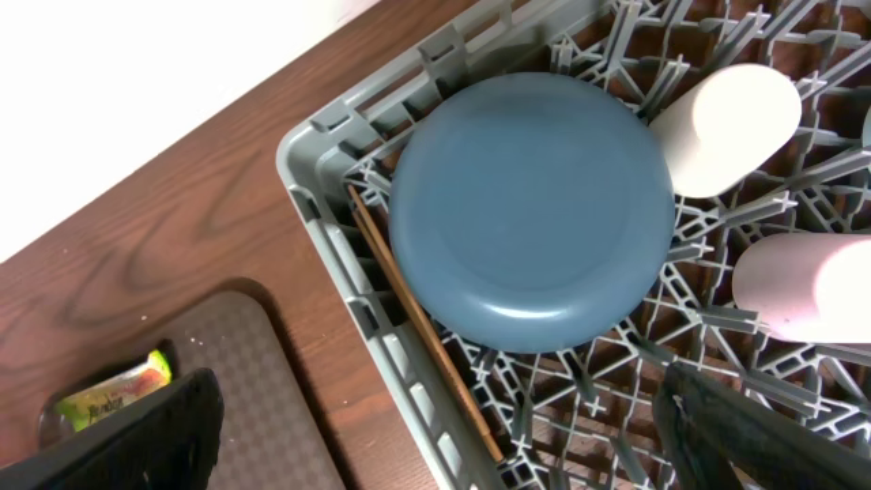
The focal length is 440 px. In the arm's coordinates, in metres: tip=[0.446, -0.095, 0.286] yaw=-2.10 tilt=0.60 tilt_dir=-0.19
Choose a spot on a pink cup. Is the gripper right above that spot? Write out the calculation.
Pink cup: pixel (803, 271)
Going straight down, the gripper lands at: (501, 337)
Gap right in the image ≈ 0.172 m
Gap up in the image ≈ 0.040 m
Image right, in the arm's axes = (cos(yaw), sin(yaw)) = (cos(-2.10), sin(-2.10)) = (-0.505, -0.863)
Image up, in the arm's axes = (-sin(yaw), cos(yaw)) = (0.863, -0.505)
Move = gap right * image right + gap up * image up = 0.172 * (-0.505, -0.863) + 0.040 * (0.863, -0.505) = (-0.052, -0.169) m
Goal = tip + move = (0.446, -0.095) + (-0.052, -0.169) = (0.394, -0.264) m
Distance to move = sqrt((-0.052)^2 + (-0.169)^2) = 0.177 m
Lined up (within 0.02 m)? 0.177 >= 0.02, so no
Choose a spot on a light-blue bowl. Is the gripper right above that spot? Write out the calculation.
Light-blue bowl: pixel (534, 202)
Going straight down, the gripper lands at: (501, 337)
Gap right in the image ≈ 0.022 m
Gap up in the image ≈ 0.083 m
Image right, in the arm's axes = (cos(yaw), sin(yaw)) = (cos(-2.10), sin(-2.10)) = (-0.505, -0.863)
Image up, in the arm's axes = (-sin(yaw), cos(yaw)) = (0.863, -0.505)
Move = gap right * image right + gap up * image up = 0.022 * (-0.505, -0.863) + 0.083 * (0.863, -0.505) = (0.061, -0.061) m
Goal = tip + move = (0.446, -0.095) + (0.061, -0.061) = (0.507, -0.156) m
Distance to move = sqrt(0.061^2 + (-0.061)^2) = 0.086 m
Lined up (within 0.02 m)? 0.086 >= 0.02, so no
